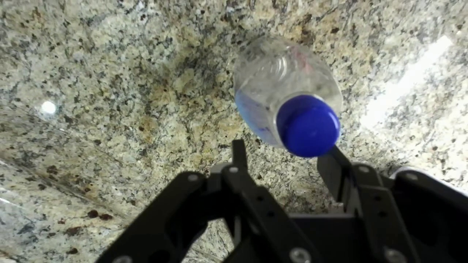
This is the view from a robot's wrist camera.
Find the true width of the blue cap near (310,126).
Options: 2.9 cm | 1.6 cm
2.9 cm
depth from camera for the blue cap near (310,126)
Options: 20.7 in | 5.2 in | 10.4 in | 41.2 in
5.2 in
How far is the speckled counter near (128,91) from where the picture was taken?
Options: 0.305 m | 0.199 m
0.305 m
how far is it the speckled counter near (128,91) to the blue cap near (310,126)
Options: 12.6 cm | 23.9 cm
23.9 cm
